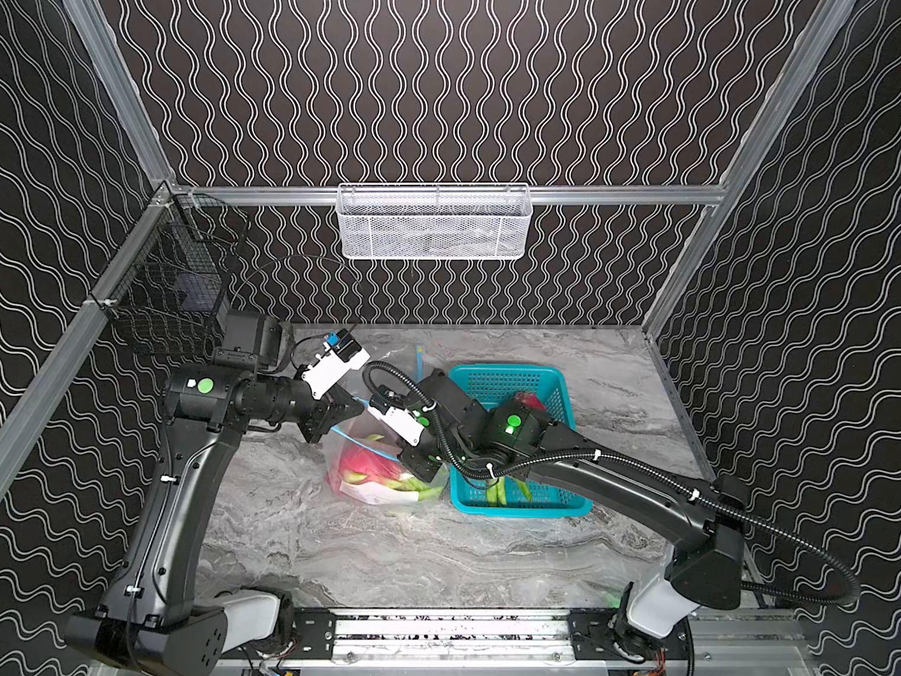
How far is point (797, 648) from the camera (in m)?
0.751
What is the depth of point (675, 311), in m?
1.172
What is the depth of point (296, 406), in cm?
55.9
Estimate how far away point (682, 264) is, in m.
1.078
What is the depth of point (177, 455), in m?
0.418
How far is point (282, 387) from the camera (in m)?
0.549
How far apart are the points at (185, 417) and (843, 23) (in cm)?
112.6
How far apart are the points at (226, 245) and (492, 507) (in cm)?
87.7
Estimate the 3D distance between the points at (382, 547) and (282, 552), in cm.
19.3
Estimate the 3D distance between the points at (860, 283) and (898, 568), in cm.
40.6
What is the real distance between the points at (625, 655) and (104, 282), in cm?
107.5
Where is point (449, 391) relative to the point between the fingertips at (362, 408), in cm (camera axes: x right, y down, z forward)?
12.3, -3.2, -14.0
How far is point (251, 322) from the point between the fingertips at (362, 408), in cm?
22.3
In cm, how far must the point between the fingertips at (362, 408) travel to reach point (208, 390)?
26.1
